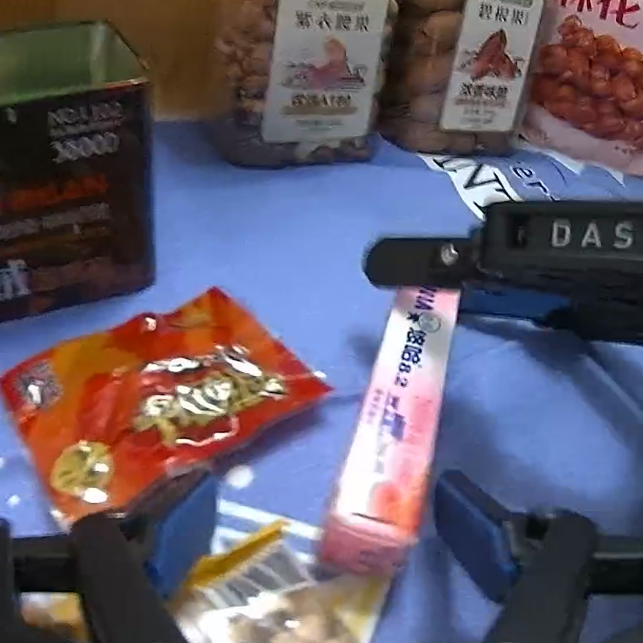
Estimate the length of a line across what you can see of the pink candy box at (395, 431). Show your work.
Physical size ≈ 2.1 cm
Edges: (357, 419), (435, 444)
Apparent size = √((435 − 357)² + (444 − 419)²) = 82 px
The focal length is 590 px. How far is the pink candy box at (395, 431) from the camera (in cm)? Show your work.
Depth = focal length × physical size / apparent size = 590 × 2.1 / 82 = 15.1 cm
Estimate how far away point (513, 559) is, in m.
0.10
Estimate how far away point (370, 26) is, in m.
0.29
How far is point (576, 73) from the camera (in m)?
0.36
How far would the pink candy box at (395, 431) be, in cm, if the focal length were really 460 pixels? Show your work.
Depth = focal length × physical size / apparent size = 460 × 2.1 / 82 = 11.8 cm
